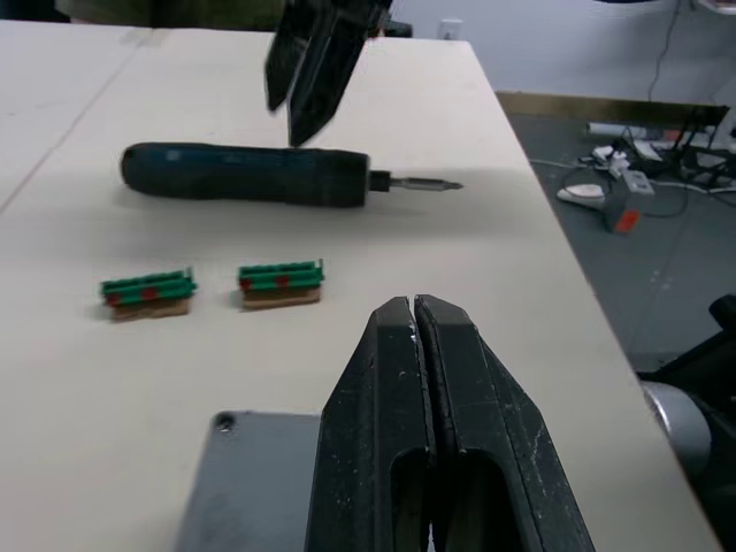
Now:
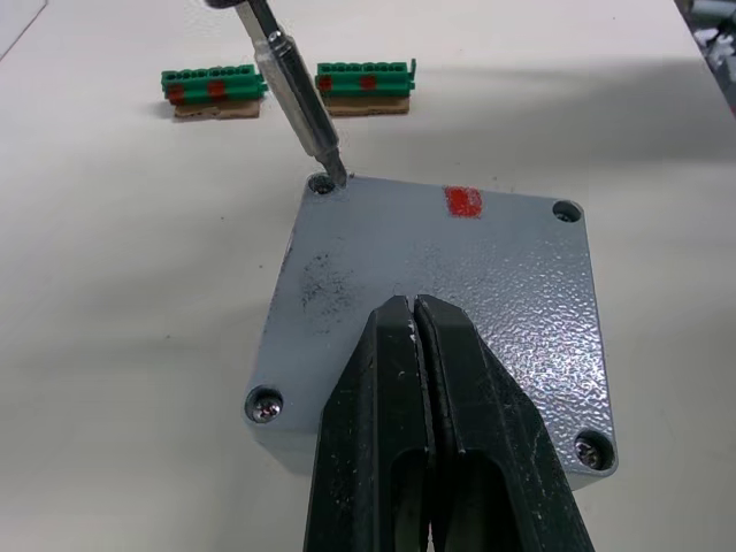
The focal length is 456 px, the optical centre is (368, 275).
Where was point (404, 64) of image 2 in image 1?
[312, 263]
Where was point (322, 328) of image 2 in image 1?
out of view
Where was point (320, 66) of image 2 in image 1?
[241, 269]
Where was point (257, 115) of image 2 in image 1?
[186, 312]
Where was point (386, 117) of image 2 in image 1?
[299, 307]
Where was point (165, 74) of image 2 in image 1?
[103, 284]
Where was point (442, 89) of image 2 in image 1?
[348, 274]
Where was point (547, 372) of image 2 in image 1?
out of view
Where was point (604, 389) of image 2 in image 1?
out of view
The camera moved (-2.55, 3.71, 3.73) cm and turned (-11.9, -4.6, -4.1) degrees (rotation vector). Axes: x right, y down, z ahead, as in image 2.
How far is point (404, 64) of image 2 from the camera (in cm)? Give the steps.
In image 1: (312, 263)
Lens distortion: small
With the camera's turn undone = (312, 263) rotated by (11.9, 4.6, 4.1) degrees = (352, 164)
Parallax in y = 164 - 64 = 100 px
Pixels from centre = 164 - 275 = -111 px
Depth = (focal length * move down - pixels from centre * move ahead) / parallax = (456 * 3.71 - (-111) * 3.73) / 100 = (1691.76 - (-414.03)) / 100 = 2105.79 / 100 = 21.1 cm
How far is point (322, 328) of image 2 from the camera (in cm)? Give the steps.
In image 1: out of view, so can't triangulate
Depth by eye ~ 10.0 cm
